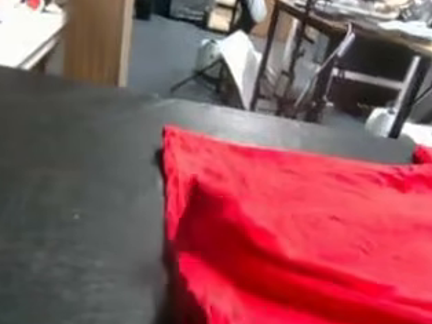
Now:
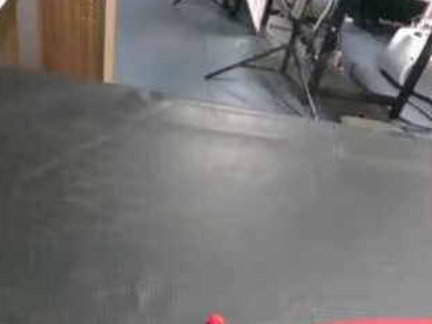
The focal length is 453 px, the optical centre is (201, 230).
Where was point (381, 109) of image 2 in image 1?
hidden
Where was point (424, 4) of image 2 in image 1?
[397, 91]
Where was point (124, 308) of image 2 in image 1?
[144, 191]
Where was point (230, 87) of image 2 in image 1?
hidden
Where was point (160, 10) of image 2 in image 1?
[159, 95]
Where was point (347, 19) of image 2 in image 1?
[328, 103]
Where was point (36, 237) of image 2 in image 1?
[84, 157]
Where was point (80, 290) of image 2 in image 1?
[115, 181]
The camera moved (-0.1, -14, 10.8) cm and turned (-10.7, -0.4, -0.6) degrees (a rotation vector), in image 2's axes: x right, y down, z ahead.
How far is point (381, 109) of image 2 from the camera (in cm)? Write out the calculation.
Same point in image 1: hidden, so can't triangulate
Depth ≈ 233.7 cm
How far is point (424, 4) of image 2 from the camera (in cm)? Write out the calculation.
Same point in image 1: (397, 91)
Lens distortion: small
With the camera's turn undone = (397, 91) rotated by (10.7, 0.4, 0.6) degrees = (419, -7)
Disparity in y = -7 - 4 = -11 px
Pixels from centre = -7 - 230 = -237 px
Depth = (focal length × move down - pixels from centre × move ahead) / disparity = (453 × (-14) - (-237) × 10.8) / (-11) = (-6342 - (-2559.6)) / (-11) = -3782.4 / (-11) = 343.9 cm
